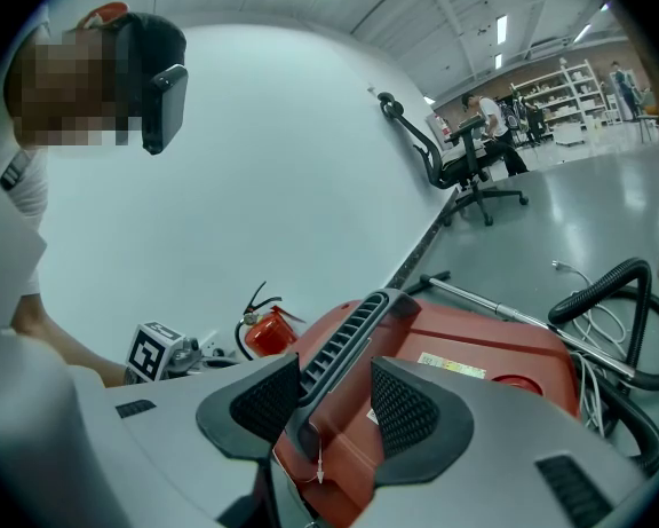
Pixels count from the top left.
Prompt: If you stretched a string from pixel (224, 189) straight to pixel (430, 243), how long would it be?
A) 1.254m
B) 0.867m
Response: A

Prompt: Does the gap between the lens and pixel (403, 160) exceed 3m?
A) Yes
B) No
Response: B

Prompt: How far does the camera sit from pixel (434, 123)?
A) 1.582m
B) 2.787m
Response: A

